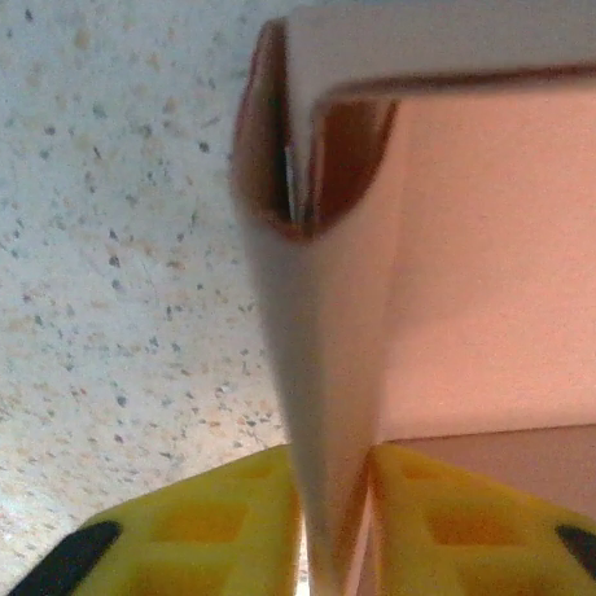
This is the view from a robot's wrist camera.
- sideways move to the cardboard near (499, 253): Right by 0.03 meters
